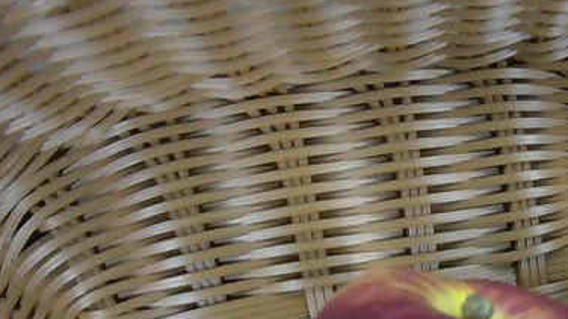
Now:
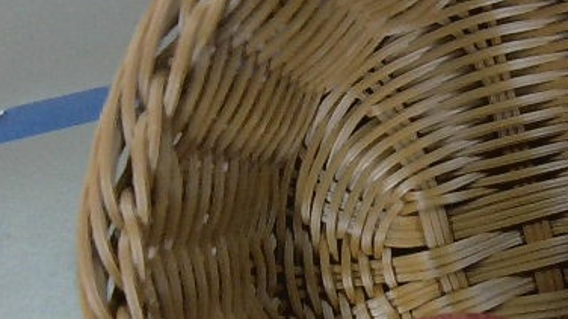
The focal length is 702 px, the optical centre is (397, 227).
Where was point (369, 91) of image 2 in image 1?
[41, 204]
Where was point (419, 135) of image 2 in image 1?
[96, 250]
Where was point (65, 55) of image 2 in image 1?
out of view
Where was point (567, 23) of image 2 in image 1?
[254, 139]
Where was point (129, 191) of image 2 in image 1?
out of view
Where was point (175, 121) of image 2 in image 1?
out of view
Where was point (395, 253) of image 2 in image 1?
out of view
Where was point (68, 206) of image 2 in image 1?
out of view
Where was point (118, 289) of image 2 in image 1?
out of view
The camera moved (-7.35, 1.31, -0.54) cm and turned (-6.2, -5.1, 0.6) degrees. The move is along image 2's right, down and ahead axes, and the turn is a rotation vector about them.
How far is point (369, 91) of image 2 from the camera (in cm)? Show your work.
Match in image 1: (41, 204)
Lens distortion: small
Without the rotation = (41, 204) rotated by (6.2, 5.1, -0.6) degrees = (113, 133)
Shift in x = 113 - 369 = -256 px
Pixels from centre = 113 - 397 = -284 px
Depth = (focal length · move right - pixels from centre · move ahead) / shift = (702 · (-7.35) - (-284) · (-0.54)) / (-256) = (-5159.7 - 153.36) / (-256) = -5313.06 / (-256) = 20.8 cm
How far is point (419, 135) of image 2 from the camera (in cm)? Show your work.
Match in image 1: (96, 250)
Lens distortion: small
Without the rotation = (96, 250) rotated by (6.2, 5.1, -0.6) degrees = (167, 177)
Shift in x = 167 - 419 = -252 px
Pixels from centre = 167 - 397 = -230 px
Depth = (focal length · move right - pixels from centre · move ahead) / shift = (702 · (-7.35) - (-230) · (-0.54)) / (-252) = (-5159.7 - 124.2) / (-252) = -5283.9 / (-252) = 21.0 cm
